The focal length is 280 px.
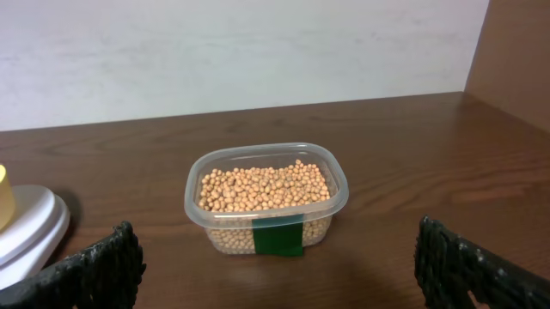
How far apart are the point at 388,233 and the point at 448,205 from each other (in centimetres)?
9.3

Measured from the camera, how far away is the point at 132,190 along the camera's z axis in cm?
40.0

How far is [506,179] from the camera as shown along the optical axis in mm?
368

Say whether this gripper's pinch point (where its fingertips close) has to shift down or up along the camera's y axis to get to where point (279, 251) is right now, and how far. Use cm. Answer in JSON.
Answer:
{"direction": "down", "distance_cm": 6.4}

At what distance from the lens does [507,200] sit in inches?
13.22

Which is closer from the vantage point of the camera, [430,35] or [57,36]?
[57,36]

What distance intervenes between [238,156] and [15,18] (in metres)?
0.490

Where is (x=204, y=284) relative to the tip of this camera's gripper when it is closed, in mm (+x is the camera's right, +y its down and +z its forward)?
(-65, 92, 173)

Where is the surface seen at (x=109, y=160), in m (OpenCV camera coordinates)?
(-0.280, 0.012, 0.478)

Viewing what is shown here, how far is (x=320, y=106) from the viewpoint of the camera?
61.7cm

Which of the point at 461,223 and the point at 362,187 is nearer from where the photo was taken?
the point at 461,223

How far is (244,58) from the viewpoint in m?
0.557

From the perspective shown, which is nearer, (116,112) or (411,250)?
(411,250)

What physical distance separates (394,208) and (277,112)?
0.338m

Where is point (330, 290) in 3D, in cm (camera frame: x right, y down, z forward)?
(5.3, 12.6, 25.4)

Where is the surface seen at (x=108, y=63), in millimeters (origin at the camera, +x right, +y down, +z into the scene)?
(-313, -171, 530)

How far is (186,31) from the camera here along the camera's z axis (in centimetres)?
51.8

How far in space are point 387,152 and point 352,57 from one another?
246 mm

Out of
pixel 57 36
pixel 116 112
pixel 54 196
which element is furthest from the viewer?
pixel 116 112

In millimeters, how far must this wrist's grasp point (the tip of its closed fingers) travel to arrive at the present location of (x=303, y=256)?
209

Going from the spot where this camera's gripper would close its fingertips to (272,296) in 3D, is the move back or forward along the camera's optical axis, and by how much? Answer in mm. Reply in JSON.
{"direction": "forward", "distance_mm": 158}

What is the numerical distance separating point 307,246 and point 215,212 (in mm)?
111

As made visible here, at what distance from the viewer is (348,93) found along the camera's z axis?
2.052 feet

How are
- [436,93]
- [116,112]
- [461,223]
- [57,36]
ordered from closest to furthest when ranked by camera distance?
[461,223], [57,36], [116,112], [436,93]

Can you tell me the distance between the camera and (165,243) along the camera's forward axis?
1.029ft

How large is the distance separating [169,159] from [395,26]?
0.511 metres

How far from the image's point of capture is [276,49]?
556 mm
